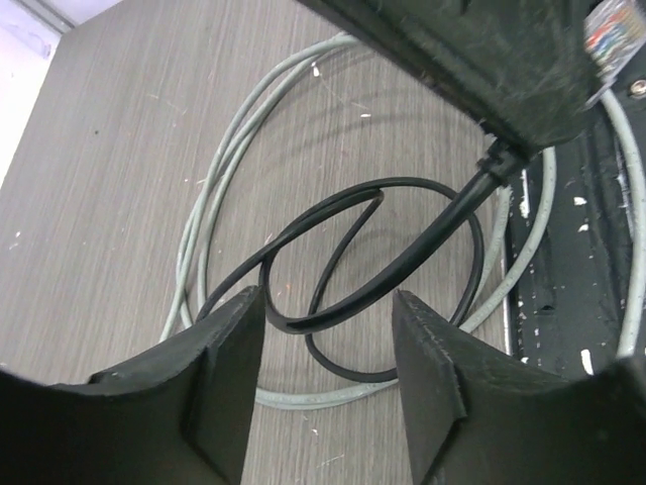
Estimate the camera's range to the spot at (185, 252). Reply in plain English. The spot at (185, 252) sits 38.6 cm from the camera.
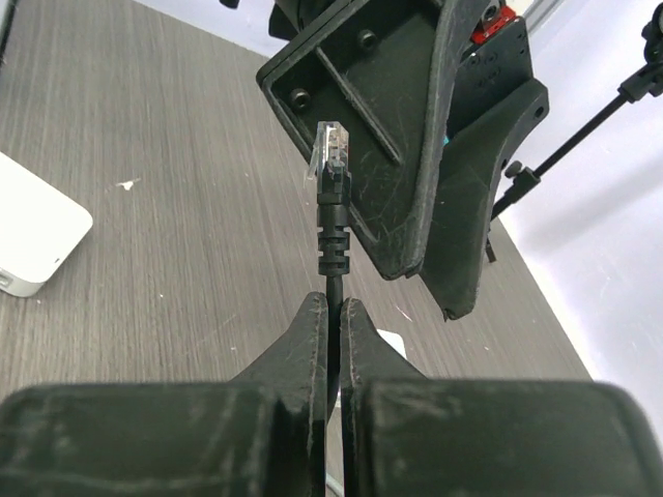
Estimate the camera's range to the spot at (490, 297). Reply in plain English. The spot at (490, 297) sits 59.5 cm from the camera.
